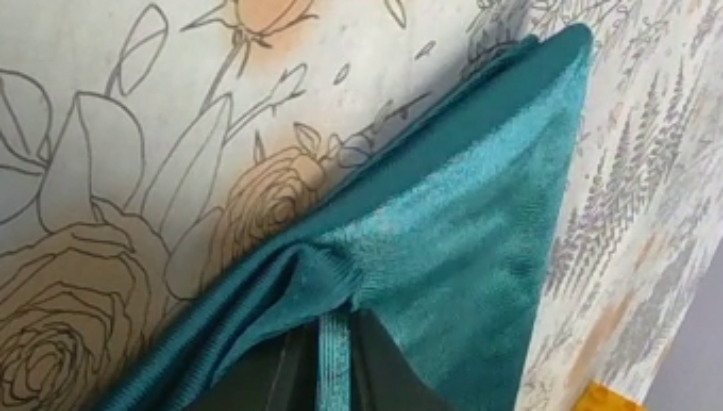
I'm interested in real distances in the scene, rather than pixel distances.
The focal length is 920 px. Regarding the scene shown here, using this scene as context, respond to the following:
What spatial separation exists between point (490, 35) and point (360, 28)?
49 mm

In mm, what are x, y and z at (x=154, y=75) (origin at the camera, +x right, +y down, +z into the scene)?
(-23, -15, 102)

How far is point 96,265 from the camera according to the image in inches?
4.27

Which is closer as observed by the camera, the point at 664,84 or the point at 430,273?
the point at 430,273

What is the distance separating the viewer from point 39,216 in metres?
0.097

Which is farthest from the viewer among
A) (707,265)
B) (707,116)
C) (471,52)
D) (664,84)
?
(707,265)

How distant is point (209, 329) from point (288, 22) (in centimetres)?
4.4

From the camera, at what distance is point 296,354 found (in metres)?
0.123

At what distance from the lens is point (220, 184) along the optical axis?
0.401 ft

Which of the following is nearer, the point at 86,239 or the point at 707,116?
the point at 86,239

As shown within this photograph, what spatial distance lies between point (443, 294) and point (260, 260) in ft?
0.196

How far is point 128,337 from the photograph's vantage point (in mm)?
120

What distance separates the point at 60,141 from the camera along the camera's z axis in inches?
3.72

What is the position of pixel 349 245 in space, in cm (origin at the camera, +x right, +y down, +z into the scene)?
(-0.2, 0.7, 14.9)

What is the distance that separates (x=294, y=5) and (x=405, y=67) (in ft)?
0.124

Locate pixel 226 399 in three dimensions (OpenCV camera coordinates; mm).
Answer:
(-15, 21, 100)

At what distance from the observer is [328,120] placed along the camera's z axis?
14.0cm

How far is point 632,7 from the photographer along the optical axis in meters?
0.252

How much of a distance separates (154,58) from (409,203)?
6.6 centimetres

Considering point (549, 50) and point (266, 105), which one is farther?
point (549, 50)

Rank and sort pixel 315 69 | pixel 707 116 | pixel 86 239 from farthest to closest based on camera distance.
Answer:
pixel 707 116 > pixel 315 69 > pixel 86 239

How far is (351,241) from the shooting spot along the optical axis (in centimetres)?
15.0

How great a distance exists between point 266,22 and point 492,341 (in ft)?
0.399
